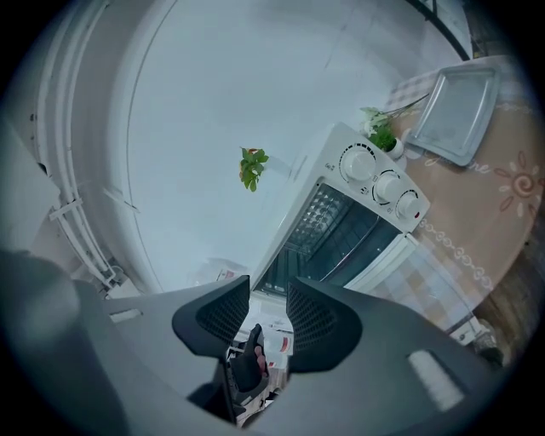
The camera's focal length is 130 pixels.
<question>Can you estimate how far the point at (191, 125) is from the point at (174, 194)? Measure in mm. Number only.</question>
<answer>424</answer>
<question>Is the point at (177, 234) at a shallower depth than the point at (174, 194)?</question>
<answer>No</answer>
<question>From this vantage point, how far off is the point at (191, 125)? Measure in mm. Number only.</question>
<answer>490</answer>
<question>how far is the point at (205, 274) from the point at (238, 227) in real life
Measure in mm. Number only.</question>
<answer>424</answer>
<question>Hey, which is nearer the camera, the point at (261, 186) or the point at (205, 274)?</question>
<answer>point at (261, 186)</answer>
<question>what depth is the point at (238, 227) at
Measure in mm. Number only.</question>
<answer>735</answer>
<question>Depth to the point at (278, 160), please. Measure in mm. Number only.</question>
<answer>533</answer>
